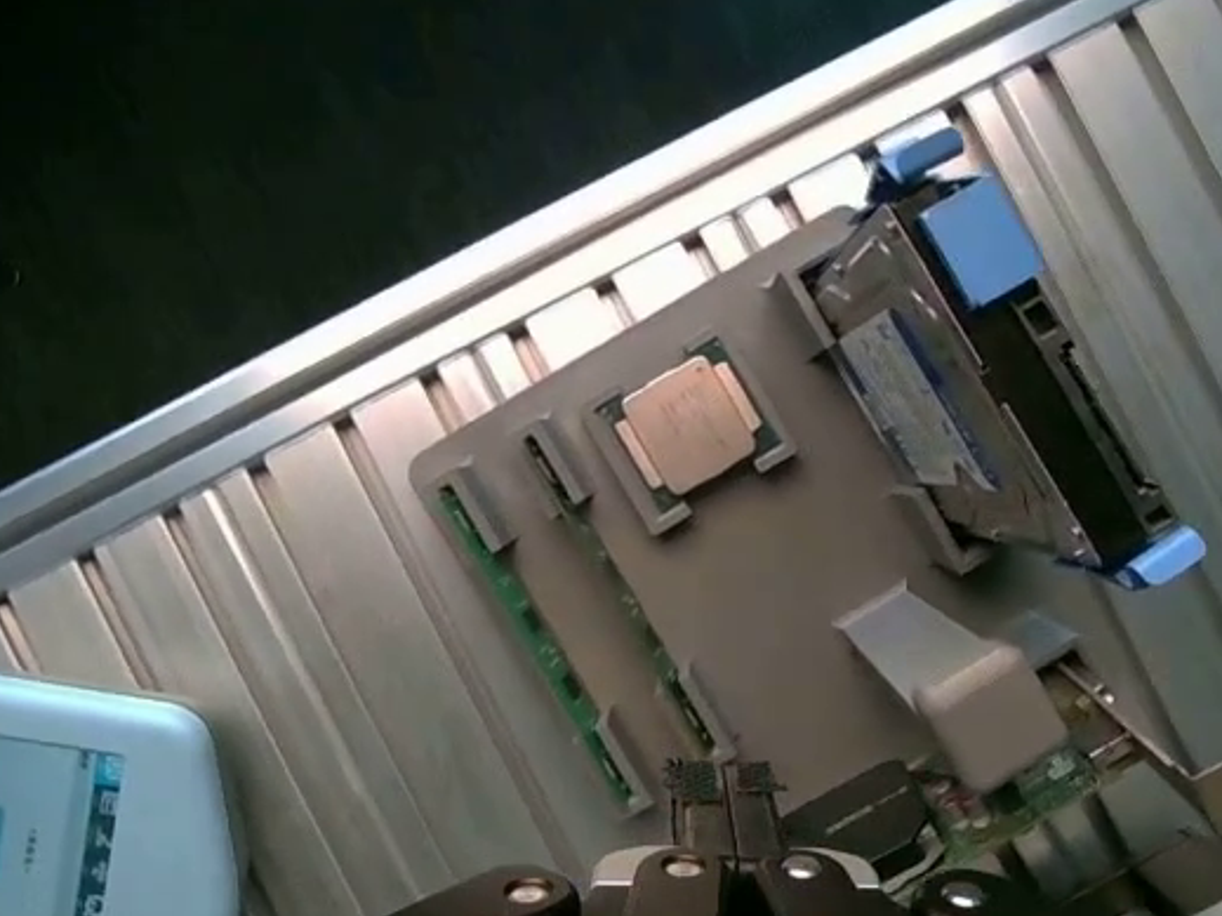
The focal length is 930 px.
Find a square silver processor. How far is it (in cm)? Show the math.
Pixel: (688, 427)
Edges: (634, 459), (745, 392)
Size in the image = √((745 − 634)² + (459 − 392)²) = 130 px
True size ≈ 4.9 cm
Distance = focal length × true size / size in the image = 930 × 4.9 / 130 = 35.1 cm
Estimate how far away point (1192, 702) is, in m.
0.373
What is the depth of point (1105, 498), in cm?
21.8
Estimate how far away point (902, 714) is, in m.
0.364
